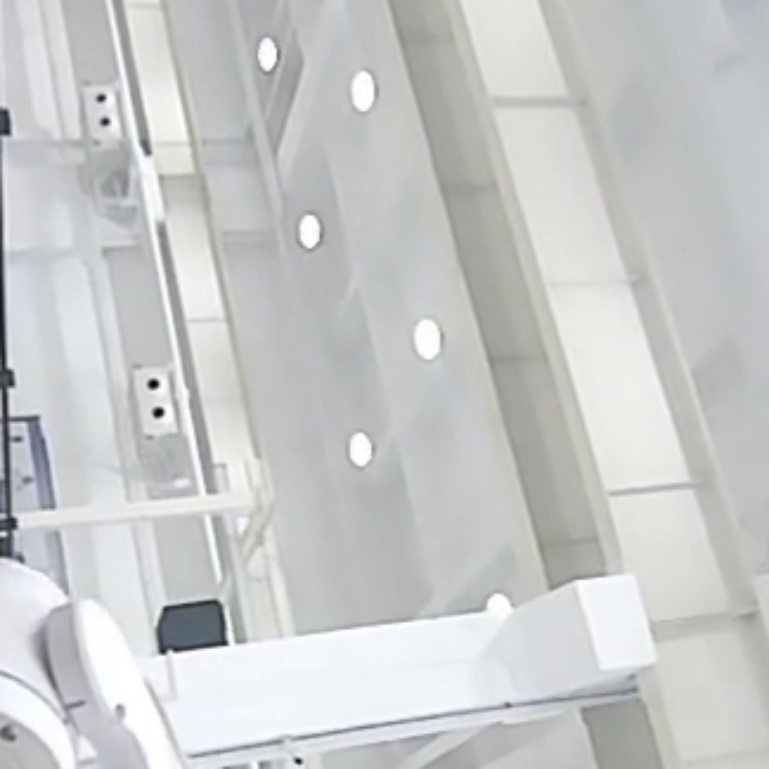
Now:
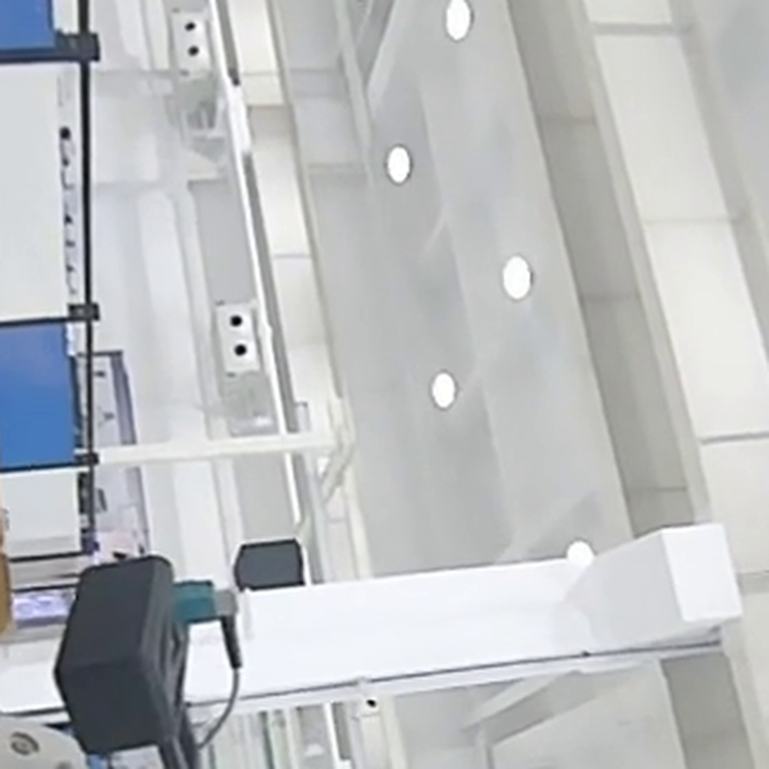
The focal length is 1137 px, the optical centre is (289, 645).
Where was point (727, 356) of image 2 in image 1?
[630, 411]
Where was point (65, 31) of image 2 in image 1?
out of view
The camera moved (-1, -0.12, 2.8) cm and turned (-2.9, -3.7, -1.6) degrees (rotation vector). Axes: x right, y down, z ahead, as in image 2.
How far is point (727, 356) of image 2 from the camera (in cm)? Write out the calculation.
Match in image 1: (630, 411)
Lens distortion: small
Corrected for the turn = (630, 411) rotated by (2.9, 3.7, 1.6) degrees = (724, 355)
Disparity in x = 724 - 727 = -3 px, too small to triangulate
Depth ≈ 517.0 cm
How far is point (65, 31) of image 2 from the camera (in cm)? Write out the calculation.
Match in image 1: out of view, so can't triangulate
Depth ≈ 295.3 cm
